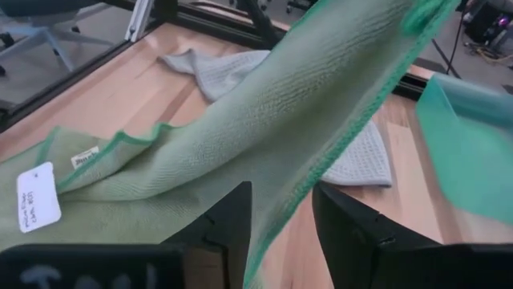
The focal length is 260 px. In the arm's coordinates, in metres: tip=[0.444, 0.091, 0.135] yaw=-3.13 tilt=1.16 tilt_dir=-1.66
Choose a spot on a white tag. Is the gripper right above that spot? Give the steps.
White tag: at (38, 203)
Where the gripper would land: (283, 189)
Offset right in the picture ≈ -0.167 m
Offset up in the picture ≈ 0.052 m (measured in the arm's xy plane; from this camera angle, the point appears below the landing spot)
Picture right, in the arm's axes = (cos(yaw), sin(yaw)) = (cos(-3.13), sin(-3.13)) = (-1.000, -0.012)
Picture up, in the arm's axes = (-sin(yaw), cos(yaw)) = (0.012, -1.000)
Move = offset right × picture right + offset up × picture up = -0.167 × (-1.000, -0.012) + 0.052 × (0.012, -1.000) = (0.168, -0.050) m
Goal = tip + move = (0.444, 0.091) + (0.168, -0.050) = (0.612, 0.041) m
Length of the move = √(0.168² + (-0.050)²) = 0.175 m
Lined up (within 0.02 m)? 0.175 ≥ 0.02, so no
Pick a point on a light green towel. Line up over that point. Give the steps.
Light green towel: at (134, 187)
Where the gripper would land: (283, 189)
Offset right in the picture ≈ -0.094 m
Offset up in the picture ≈ 0.069 m
Picture right, in the arm's axes = (cos(yaw), sin(yaw)) = (cos(-3.13), sin(-3.13)) = (-1.000, -0.012)
Picture up, in the arm's axes = (-sin(yaw), cos(yaw)) = (0.012, -1.000)
Move = offset right × picture right + offset up × picture up = -0.094 × (-1.000, -0.012) + 0.069 × (0.012, -1.000) = (0.095, -0.068) m
Goal = tip + move = (0.444, 0.091) + (0.095, -0.068) = (0.539, 0.023) m
Length of the move = √(0.095² + (-0.068)²) = 0.117 m
Lined up before moving (within 0.02 m)? 0.117 ≥ 0.02, so no
